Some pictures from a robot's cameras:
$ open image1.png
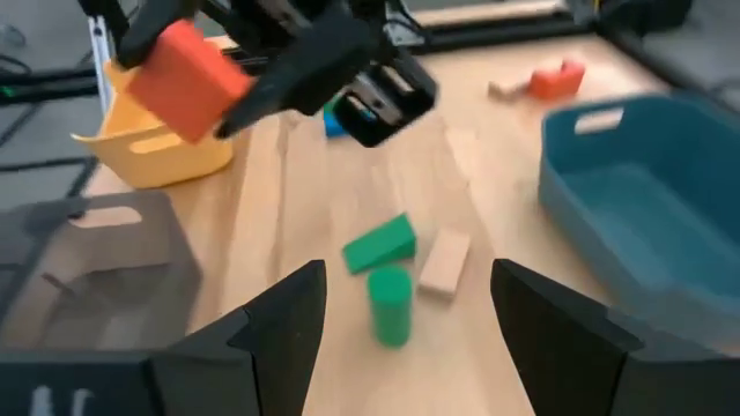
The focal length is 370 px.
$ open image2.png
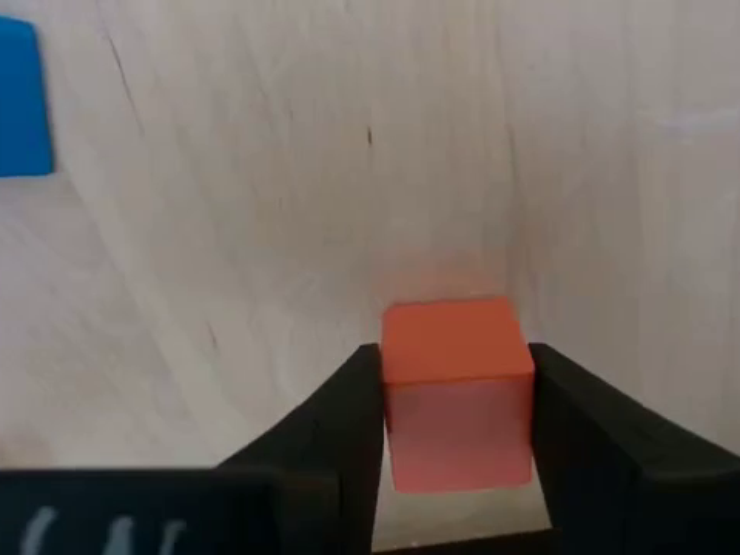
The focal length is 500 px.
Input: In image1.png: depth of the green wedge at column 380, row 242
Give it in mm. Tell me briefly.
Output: Close to 315 mm.
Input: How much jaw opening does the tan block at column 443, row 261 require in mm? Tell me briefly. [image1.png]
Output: Somewhere near 28 mm.
